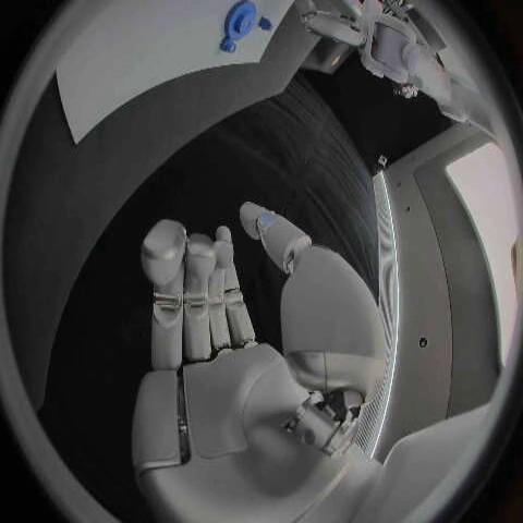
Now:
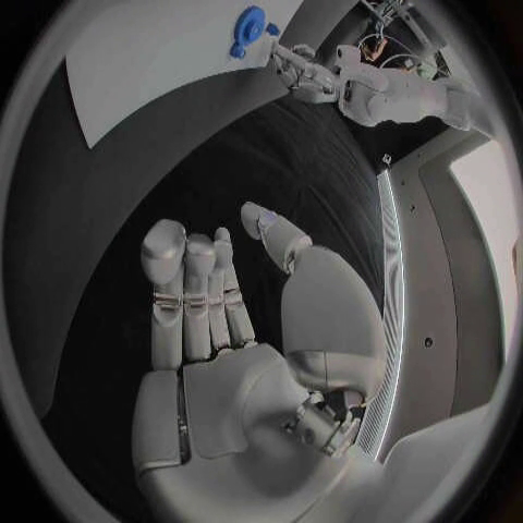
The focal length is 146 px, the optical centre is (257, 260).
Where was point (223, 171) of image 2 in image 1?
[217, 169]
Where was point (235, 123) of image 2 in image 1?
[230, 121]
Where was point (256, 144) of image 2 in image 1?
[251, 143]
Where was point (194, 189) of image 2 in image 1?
[186, 187]
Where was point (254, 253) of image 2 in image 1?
[247, 252]
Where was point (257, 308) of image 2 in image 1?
[250, 309]
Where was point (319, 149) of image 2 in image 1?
[315, 149]
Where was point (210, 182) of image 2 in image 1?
[203, 180]
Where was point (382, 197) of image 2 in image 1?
[378, 198]
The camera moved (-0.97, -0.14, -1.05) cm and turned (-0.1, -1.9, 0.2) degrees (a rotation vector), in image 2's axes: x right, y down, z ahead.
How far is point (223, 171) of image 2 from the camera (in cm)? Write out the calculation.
Same point in image 1: (217, 169)
Lens distortion: too large to triangulate
Depth ≈ 63.1 cm
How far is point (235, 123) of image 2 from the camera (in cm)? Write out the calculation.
Same point in image 1: (230, 121)
Lens distortion: too large to triangulate
Depth ≈ 71.8 cm
